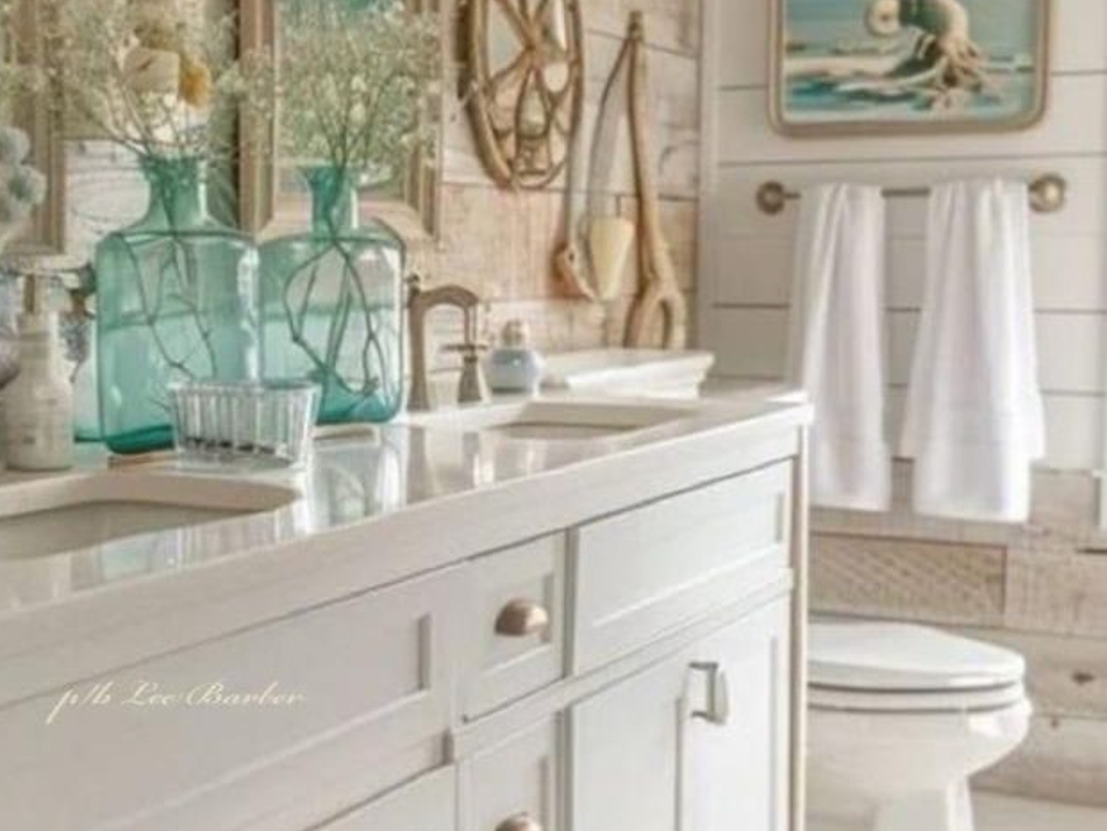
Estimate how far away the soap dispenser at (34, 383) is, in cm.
171.9
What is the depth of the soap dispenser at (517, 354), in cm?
252.5
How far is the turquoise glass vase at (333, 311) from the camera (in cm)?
210.9
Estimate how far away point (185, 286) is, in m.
1.87
